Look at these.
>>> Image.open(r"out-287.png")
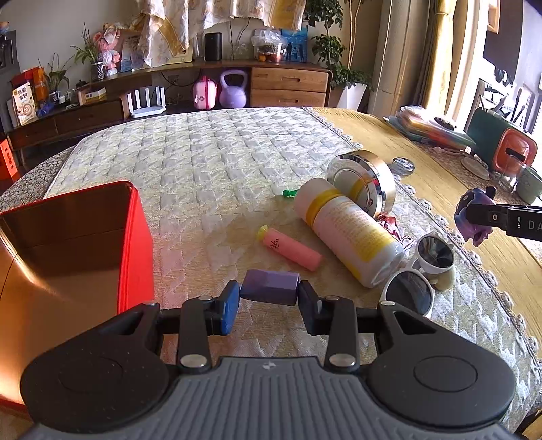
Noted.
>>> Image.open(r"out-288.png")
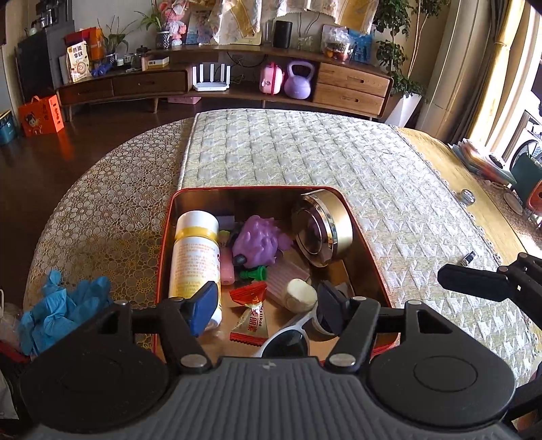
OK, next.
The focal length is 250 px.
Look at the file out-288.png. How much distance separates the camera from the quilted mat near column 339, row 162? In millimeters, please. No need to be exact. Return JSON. {"estimate_mm": 431}
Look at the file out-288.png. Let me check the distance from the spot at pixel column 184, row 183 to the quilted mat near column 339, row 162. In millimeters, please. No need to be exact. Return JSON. {"estimate_mm": 266}
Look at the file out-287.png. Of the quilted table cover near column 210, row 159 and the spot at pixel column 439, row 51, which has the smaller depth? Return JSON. {"estimate": "quilted table cover near column 210, row 159"}
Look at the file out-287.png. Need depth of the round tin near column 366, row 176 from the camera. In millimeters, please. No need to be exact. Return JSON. {"estimate_mm": 214}
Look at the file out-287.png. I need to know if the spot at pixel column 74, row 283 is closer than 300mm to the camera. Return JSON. {"estimate": true}
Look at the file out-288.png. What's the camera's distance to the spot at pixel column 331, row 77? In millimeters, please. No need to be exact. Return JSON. {"estimate_mm": 1391}
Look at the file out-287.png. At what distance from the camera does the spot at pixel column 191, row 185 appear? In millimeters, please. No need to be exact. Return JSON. {"estimate_mm": 295}
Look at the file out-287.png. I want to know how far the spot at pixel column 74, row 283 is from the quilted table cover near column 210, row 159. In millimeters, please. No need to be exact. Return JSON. {"estimate_mm": 242}
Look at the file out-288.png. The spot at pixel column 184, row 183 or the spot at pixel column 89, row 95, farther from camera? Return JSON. {"estimate": "spot at pixel column 89, row 95"}
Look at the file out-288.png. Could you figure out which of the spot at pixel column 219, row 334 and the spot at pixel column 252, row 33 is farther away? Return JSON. {"estimate": "spot at pixel column 252, row 33"}
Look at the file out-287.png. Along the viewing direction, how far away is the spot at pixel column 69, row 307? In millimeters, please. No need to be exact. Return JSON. {"estimate_mm": 156}
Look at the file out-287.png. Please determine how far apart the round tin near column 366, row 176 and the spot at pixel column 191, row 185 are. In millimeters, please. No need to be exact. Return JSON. {"estimate_mm": 198}
